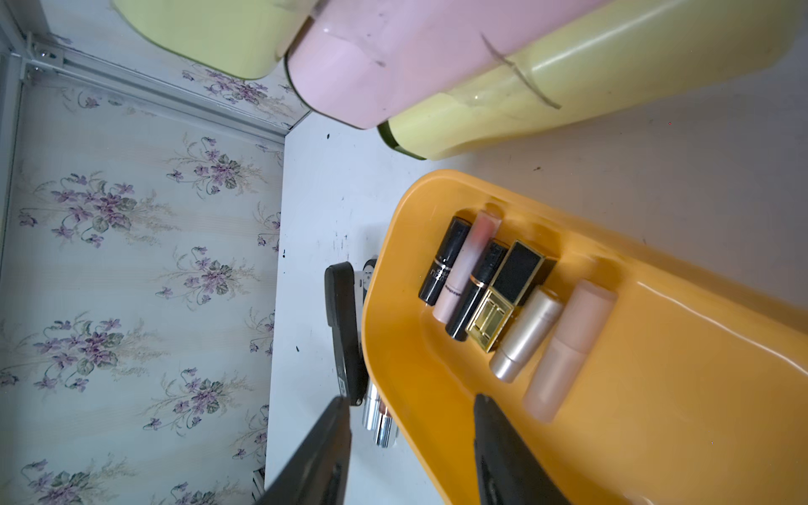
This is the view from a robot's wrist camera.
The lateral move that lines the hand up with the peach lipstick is 9.1 centimeters right.
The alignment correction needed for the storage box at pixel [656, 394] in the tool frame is 12.8 centimeters right and 4.0 centimeters down.
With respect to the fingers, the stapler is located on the left.
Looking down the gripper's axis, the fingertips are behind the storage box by 3.9 centimeters.
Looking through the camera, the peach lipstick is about 16.1 centimeters away.
